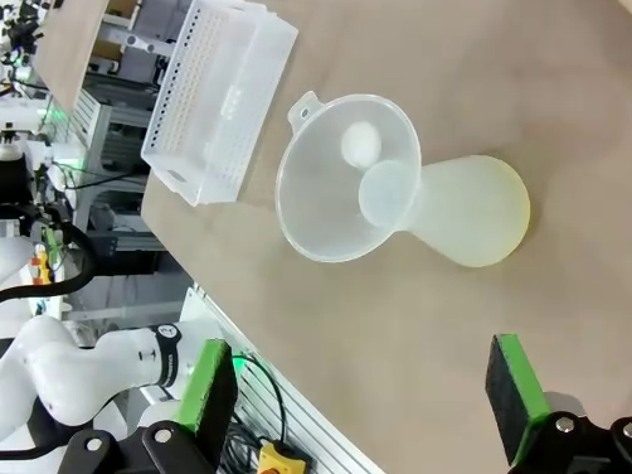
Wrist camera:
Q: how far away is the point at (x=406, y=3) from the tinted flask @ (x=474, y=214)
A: 30 centimetres
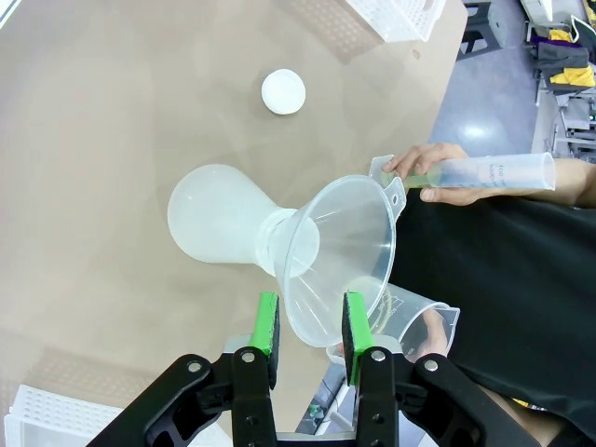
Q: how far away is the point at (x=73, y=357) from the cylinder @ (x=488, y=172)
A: 51 centimetres
